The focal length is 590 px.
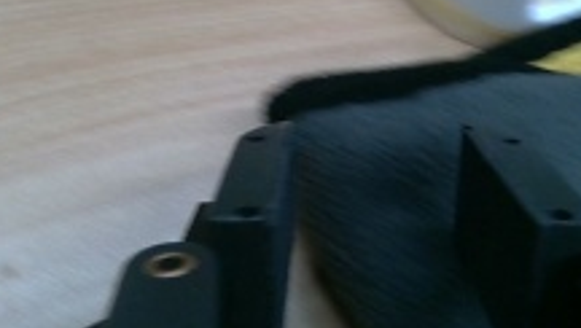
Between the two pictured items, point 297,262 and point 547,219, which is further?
point 297,262

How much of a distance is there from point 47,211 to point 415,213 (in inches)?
2.88

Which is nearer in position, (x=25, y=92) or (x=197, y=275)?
(x=197, y=275)

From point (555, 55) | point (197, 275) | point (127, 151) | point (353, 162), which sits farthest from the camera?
point (555, 55)

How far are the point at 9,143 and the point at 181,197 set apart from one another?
3.8 centimetres

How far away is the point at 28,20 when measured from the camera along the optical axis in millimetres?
145

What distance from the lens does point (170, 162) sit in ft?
0.433

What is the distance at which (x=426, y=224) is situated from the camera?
0.103 meters

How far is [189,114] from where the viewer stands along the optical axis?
140mm

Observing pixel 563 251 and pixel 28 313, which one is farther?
pixel 28 313

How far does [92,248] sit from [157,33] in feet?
0.198

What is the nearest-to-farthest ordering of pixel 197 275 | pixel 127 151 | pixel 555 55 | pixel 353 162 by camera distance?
pixel 197 275, pixel 353 162, pixel 127 151, pixel 555 55

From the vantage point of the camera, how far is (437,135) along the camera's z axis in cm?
11.1

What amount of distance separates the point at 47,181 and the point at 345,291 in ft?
0.218

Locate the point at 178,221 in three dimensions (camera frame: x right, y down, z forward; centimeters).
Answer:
(-2.3, 1.2, 12.5)

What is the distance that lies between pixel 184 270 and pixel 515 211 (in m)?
0.043

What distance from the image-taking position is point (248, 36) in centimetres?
15.7

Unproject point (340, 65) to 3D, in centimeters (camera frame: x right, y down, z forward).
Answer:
(1.4, -2.7, 15.9)

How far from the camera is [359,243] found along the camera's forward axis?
0.329ft

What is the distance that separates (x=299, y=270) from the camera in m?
0.107

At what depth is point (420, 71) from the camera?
134mm

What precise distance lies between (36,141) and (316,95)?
0.200 feet

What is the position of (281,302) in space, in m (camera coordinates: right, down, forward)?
(-0.001, 0.019, 0.079)
